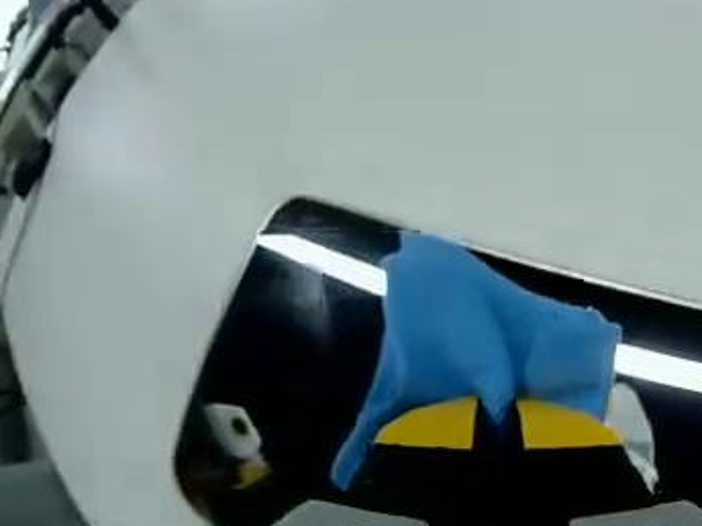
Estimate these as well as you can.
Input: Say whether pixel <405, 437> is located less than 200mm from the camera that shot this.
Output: yes
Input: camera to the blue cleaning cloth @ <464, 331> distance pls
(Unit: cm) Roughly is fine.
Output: 12cm
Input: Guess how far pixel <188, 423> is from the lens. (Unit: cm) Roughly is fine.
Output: 19cm
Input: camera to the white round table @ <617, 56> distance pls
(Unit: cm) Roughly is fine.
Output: 15cm
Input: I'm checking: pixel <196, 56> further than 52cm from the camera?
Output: no
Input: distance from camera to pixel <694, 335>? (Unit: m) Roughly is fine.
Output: 0.10m
